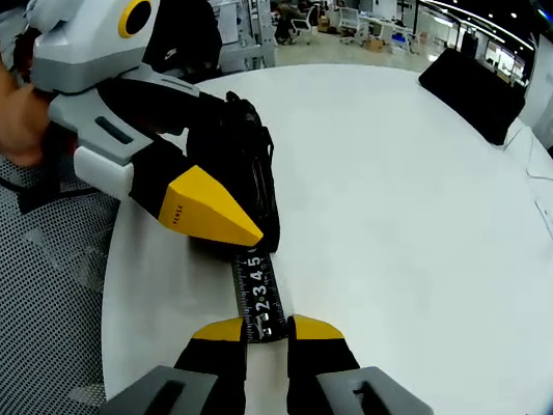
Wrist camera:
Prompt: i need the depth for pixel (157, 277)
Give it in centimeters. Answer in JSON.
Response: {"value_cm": 14.5}

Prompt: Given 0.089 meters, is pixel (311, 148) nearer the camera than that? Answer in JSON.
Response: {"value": false}

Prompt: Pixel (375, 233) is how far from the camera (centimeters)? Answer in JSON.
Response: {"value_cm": 15.8}

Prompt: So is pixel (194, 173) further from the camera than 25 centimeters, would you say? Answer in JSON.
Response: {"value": false}

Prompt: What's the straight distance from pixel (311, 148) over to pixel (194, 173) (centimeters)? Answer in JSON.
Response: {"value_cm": 14.6}

